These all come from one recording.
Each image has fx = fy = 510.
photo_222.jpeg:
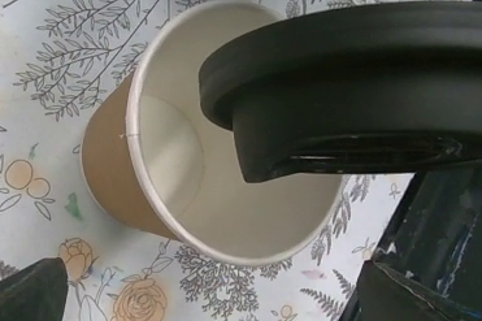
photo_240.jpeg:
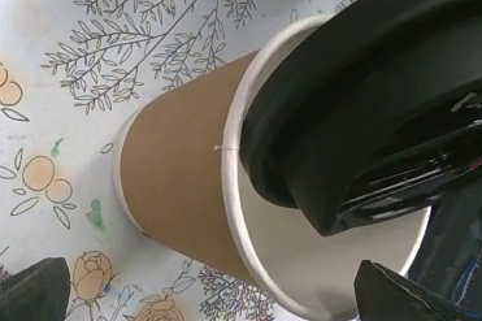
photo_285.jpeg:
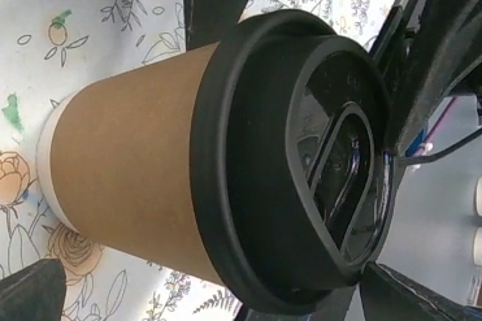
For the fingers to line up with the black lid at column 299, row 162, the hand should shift 2 centimetres to the right.
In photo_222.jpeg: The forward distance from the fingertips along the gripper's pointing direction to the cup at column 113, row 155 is 4 centimetres.
